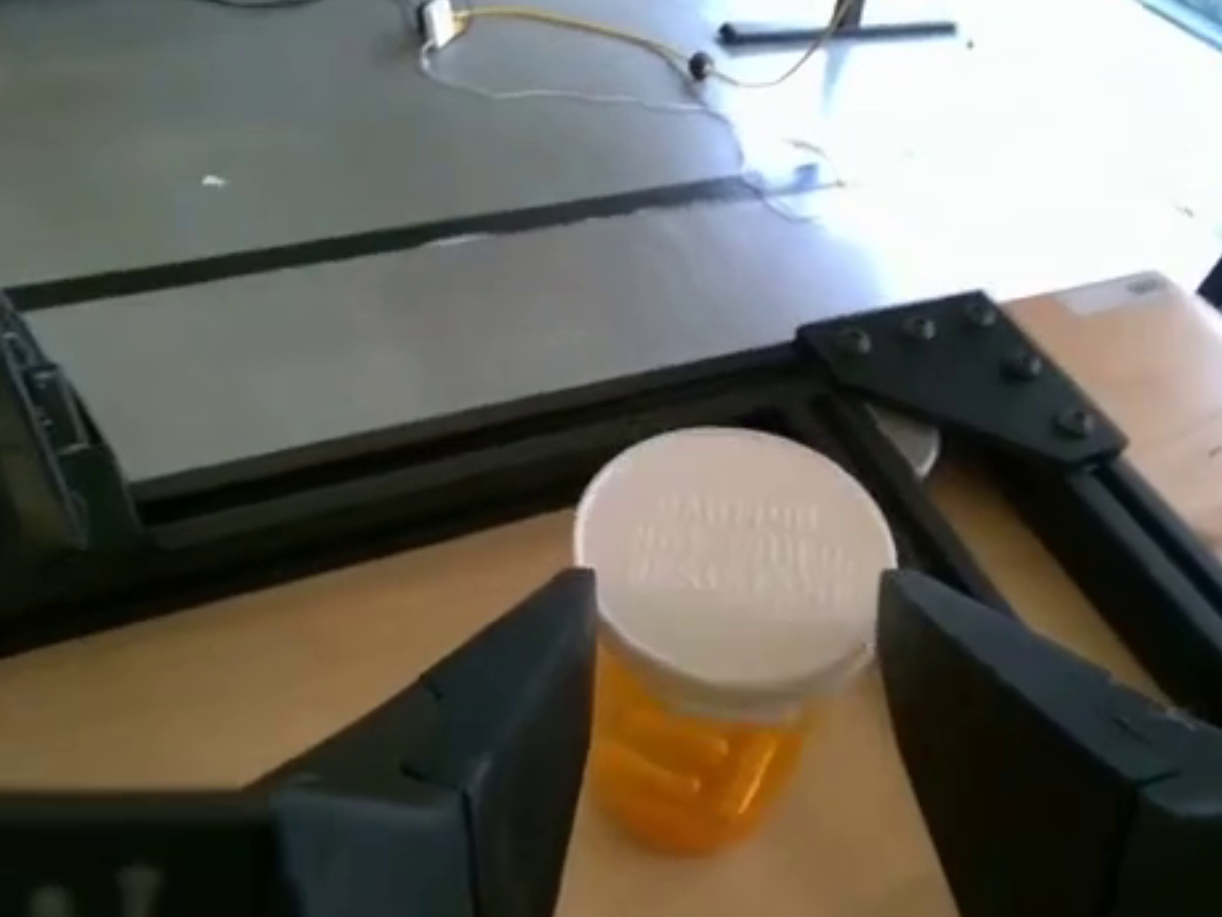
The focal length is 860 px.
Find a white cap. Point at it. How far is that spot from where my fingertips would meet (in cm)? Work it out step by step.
Where the fingertips would meet: pixel (750, 603), depth ≈ 10.9 cm
White cap: pixel (731, 530), depth ≈ 11.3 cm
Forward = object depth − fingertip depth = 11.3 − 10.9 = 0.4 cm
Right of the fingertips ≈ -0.2 cm
Down from the fingertips ≈ -0.9 cm
Straight-line distance = √(forward² + right² + down²) = √(0.4² + (-0.2)² + (-0.9)²) = 1.0 cm
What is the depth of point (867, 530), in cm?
11.3
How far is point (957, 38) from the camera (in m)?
2.476
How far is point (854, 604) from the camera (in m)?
0.105
